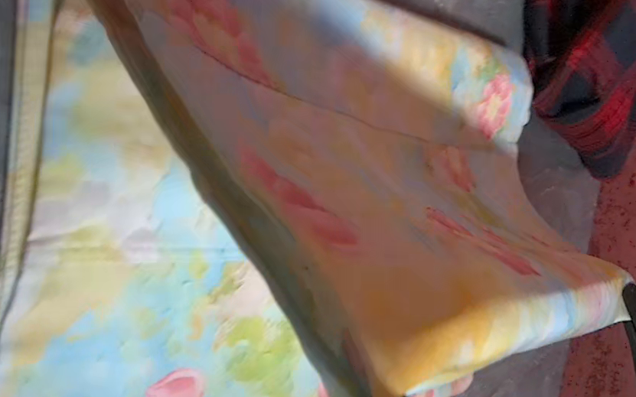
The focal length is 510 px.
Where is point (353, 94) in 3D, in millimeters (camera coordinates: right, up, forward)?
(20, 51, 265)

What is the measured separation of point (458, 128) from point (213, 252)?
186mm

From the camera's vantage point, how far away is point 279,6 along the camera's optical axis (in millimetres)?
234

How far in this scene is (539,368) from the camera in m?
0.60

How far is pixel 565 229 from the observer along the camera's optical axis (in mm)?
612

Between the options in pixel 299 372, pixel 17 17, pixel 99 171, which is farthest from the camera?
pixel 299 372

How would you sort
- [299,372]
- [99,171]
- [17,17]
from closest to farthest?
[17,17], [99,171], [299,372]

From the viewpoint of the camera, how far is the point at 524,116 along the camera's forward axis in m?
0.40

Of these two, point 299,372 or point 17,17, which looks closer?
point 17,17

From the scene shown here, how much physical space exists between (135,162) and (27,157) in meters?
0.04

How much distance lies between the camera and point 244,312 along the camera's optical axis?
0.26 m

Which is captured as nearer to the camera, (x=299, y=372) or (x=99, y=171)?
(x=99, y=171)

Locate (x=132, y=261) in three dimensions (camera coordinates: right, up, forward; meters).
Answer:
(-0.071, -0.022, 0.217)

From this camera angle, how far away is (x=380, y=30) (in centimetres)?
28.1

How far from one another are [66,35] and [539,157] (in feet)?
1.52

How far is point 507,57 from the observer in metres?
0.37

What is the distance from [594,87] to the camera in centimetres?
42.9

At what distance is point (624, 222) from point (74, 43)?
30.33 inches

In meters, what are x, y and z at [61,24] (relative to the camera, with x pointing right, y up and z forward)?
(-0.086, 0.057, 0.183)

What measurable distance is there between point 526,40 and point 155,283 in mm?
381

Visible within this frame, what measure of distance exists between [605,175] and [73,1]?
592 mm

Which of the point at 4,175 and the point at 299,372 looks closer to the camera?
the point at 4,175

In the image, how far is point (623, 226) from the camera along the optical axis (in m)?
0.73
